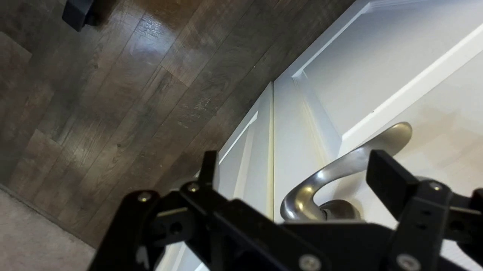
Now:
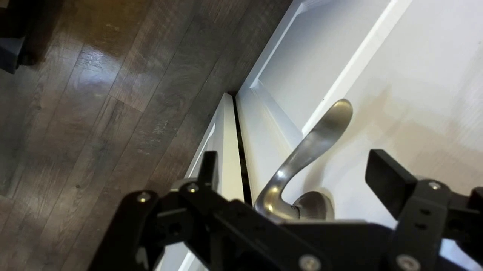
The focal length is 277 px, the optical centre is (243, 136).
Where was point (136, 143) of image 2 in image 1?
[177, 115]
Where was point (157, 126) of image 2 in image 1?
[199, 102]
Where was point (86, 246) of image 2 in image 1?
[117, 200]
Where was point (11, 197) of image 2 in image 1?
[61, 144]
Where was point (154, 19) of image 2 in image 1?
out of view
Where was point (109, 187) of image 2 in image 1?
[146, 151]
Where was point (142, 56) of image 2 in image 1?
[197, 32]
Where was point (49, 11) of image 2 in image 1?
out of view
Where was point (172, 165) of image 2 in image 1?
[207, 141]
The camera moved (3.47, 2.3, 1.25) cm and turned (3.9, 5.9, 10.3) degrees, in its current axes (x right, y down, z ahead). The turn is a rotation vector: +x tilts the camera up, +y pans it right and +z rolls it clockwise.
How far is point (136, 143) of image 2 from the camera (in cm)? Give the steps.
Same point in image 1: (177, 115)
Lens distortion: small
Without the rotation = (177, 115) rotated by (-3.9, -5.9, -10.3) degrees = (145, 149)
Parallax in x = 145 - 136 = 9 px, too small to triangulate
Depth by eye ≈ 118.2 cm
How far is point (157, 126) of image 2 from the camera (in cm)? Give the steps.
Same point in image 1: (199, 102)
Lens distortion: small
Without the rotation = (199, 102) rotated by (-3.9, -5.9, -10.3) degrees = (166, 131)
Parallax in x = 166 - 157 = 9 px, too small to triangulate
Depth by eye ≈ 116.5 cm
